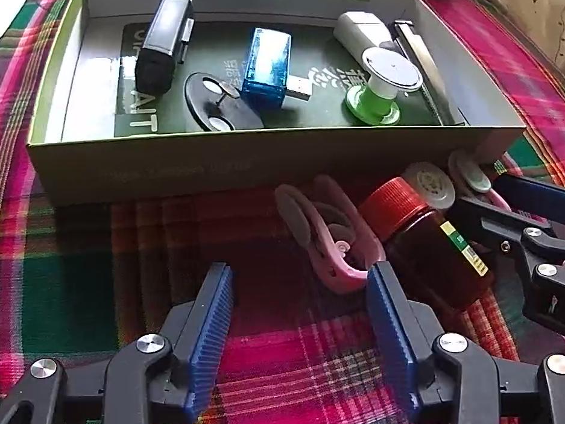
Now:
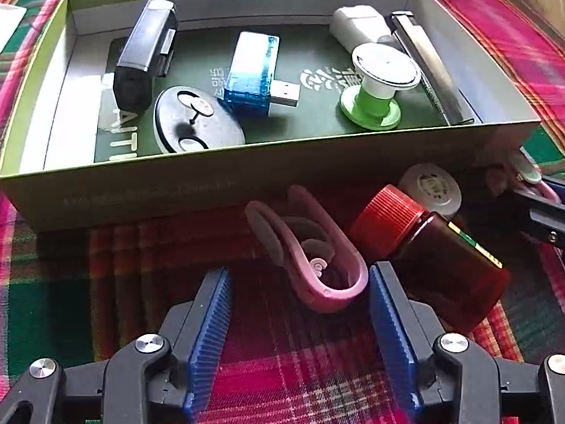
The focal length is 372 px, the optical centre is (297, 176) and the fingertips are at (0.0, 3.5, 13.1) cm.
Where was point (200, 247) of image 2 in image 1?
[222, 226]
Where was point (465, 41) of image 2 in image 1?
[458, 51]
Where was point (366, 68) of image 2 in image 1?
[376, 69]
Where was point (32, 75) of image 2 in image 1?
[56, 48]
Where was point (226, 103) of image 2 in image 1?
[243, 93]
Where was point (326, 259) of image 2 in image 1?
[349, 242]
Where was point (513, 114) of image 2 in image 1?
[501, 120]
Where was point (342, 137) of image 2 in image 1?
[357, 128]
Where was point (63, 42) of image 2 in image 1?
[79, 22]
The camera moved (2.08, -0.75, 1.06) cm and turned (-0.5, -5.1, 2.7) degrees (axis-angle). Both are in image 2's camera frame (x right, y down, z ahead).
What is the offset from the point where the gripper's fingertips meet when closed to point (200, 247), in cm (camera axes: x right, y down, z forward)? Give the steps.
In image 1: (222, 226)
Lens distortion: small
Without the rotation = (222, 226) rotated by (0.5, 5.1, -2.7) degrees = (258, 225)
Parallax in x = 258 − 200 = 58 px
Pixels from centre = 258 − 297 = -39 px
Depth = (focal length × move right − pixels from centre × move ahead) ÷ parallax = (372 × 2.08 − (-39) × 1.06) ÷ 58 = (773.76 − (-41.34)) ÷ 58 = 815.1 ÷ 58 = 14.1 cm
Right of the camera ≈ -3.8 cm
Down from the camera ≈ 2.8 cm
Offset = (right, down, depth) − fingertips = (-3.8, 2.8, 14.1) − (0.0, 3.5, 13.1) = (-3.8, -0.7, 1.0) cm
Would the fingertips close on that exact spot? maybe
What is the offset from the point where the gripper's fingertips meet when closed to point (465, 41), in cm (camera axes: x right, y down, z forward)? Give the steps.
In image 1: (458, 51)
Lens distortion: large, but it has little effect on this depth
Without the rotation = (458, 51) rotated by (0.5, 5.1, -2.7) degrees = (493, 33)
Parallax in x = 493 − 465 = 28 px
Pixels from centre = 493 − 297 = 196 px
Depth = (focal length × move right − pixels from centre × move ahead) ÷ parallax = (372 × 2.08 − 196 × 1.06) ÷ 28 = (773.76 − 207.76) ÷ 28 = 566 ÷ 28 = 20.2 cm
Right of the camera ≈ 10.4 cm
Down from the camera ≈ -8.3 cm
Offset = (right, down, depth) − fingertips = (10.4, -8.3, 20.2) − (0.0, 3.5, 13.1) = (10.4, -11.8, 7.1) cm
Would the fingertips close on that exact spot? no
